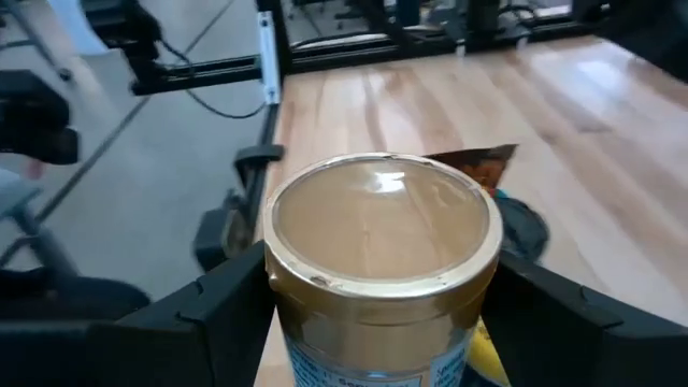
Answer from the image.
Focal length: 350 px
Compute the norm of the vector from the jar at (382,231) to point (274,273). Give it in mm. Answer: 28 mm.
Give me the range from the camera to the jar at (382,231). Give it in mm. Answer: 86 mm.
What depth would a depth sensor at the camera report for point (296,74)? Give it in mm. Answer: 630 mm.
What's the distance from my viewpoint to point (68,311)? Give it in mm. Answer: 590 mm.
What is the depth value of point (575,259)? Give it in mm. Answer: 275 mm.
Where along the depth axis is point (636,180), counting from the camera? Give it in mm. Answer: 333 mm.
Depth estimate for point (605,273), please. Give it in mm. Answer: 262 mm.
